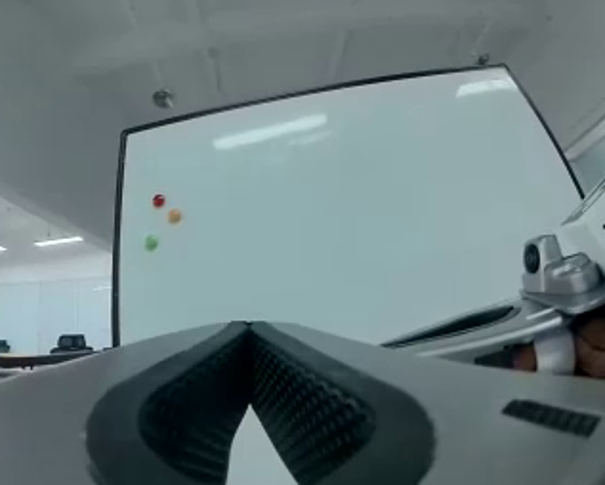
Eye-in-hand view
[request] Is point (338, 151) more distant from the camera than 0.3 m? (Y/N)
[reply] Y
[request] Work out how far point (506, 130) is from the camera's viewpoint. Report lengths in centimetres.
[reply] 66.6
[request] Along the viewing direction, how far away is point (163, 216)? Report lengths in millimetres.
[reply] 602
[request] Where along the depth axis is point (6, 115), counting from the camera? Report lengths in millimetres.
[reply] 1244
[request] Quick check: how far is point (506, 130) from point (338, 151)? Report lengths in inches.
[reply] 18.4
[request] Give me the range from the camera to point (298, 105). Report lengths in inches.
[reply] 26.6
